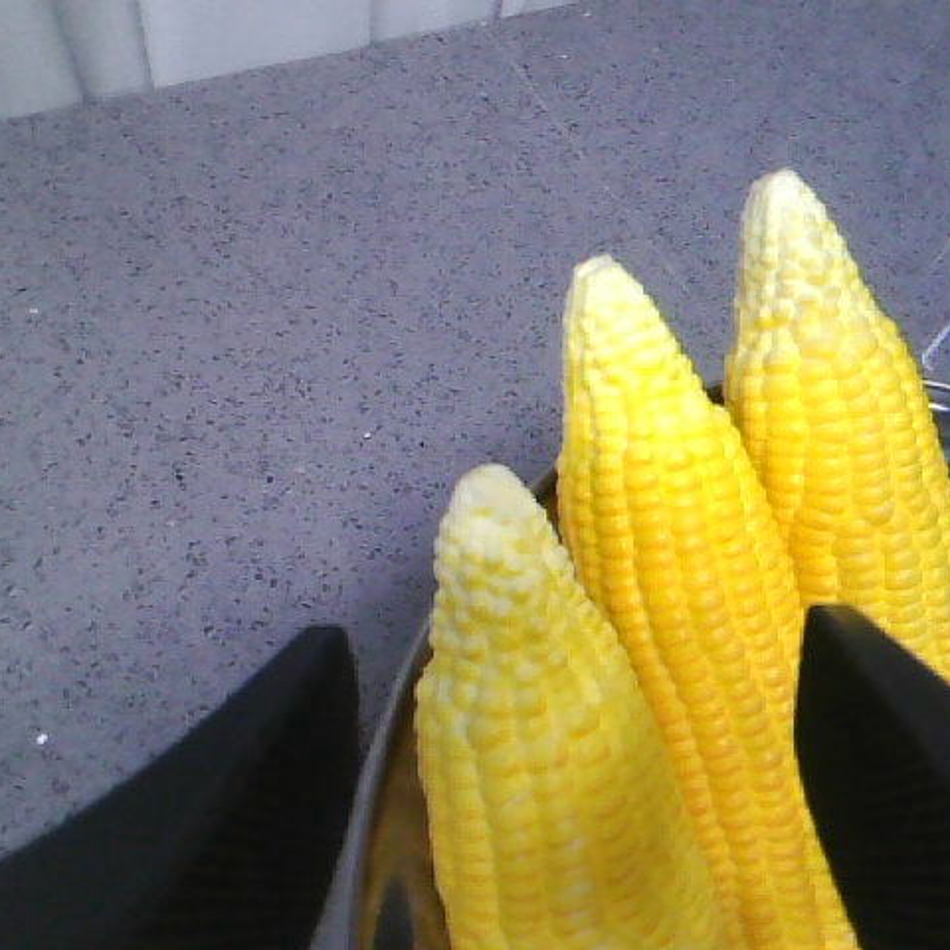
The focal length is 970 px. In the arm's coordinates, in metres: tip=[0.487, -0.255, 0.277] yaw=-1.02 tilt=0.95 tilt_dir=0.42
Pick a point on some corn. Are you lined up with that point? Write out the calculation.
Corn: pixel (567, 846)
Where the gripper would land, going straight down: (524, 750)
Offset right in the image ≈ 0.008 m
Offset up in the image ≈ -0.012 m
Image right, in the arm's axes = (cos(yaw), sin(yaw)) = (cos(-1.02), sin(-1.02)) = (0.523, -0.852)
Image up, in the arm's axes = (-sin(yaw), cos(yaw)) = (0.852, 0.523)
Move = offset right × image right + offset up × image up = 0.008 × (0.523, -0.852) + (-0.012) × (0.852, 0.523) = (-0.006, -0.013) m
New position = tip + move = (0.487, -0.255) + (-0.006, -0.013) = (0.481, -0.268) m
Distance to move = √((-0.006)² + (-0.013)²) = 0.014 m
Lined up (within 0.02 m)? 0.014 < 0.02, so yes
